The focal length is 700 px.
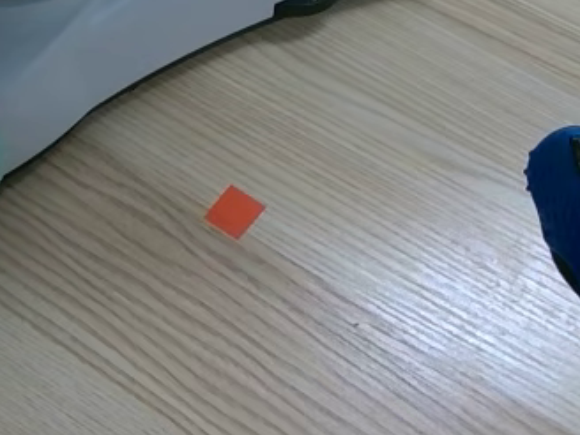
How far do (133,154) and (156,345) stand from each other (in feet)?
0.285

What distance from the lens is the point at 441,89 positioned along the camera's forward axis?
33.7 cm

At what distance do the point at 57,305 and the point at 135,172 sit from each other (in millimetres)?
65

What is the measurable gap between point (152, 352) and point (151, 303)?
0.065ft

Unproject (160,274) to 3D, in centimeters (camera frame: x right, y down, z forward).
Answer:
(-5.3, 2.3, 29.2)

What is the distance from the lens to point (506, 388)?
281 millimetres

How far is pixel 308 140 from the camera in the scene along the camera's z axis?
321mm

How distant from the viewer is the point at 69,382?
0.898ft

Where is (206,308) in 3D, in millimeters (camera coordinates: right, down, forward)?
(-34, 36, 288)

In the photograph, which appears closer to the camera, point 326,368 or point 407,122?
point 326,368

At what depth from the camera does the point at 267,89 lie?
1.088 ft

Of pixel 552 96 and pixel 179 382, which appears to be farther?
pixel 552 96

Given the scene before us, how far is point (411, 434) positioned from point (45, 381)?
0.460 feet

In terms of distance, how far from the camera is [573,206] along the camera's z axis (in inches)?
4.01

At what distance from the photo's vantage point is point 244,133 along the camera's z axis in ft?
1.054

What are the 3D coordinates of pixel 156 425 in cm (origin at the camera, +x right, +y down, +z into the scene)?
(-4.9, 7.6, 26.9)

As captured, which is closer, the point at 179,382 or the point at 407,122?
the point at 179,382

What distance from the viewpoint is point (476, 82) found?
34.0 centimetres

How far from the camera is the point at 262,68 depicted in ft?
1.103

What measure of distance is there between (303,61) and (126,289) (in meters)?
0.138

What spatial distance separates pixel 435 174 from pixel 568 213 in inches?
8.54
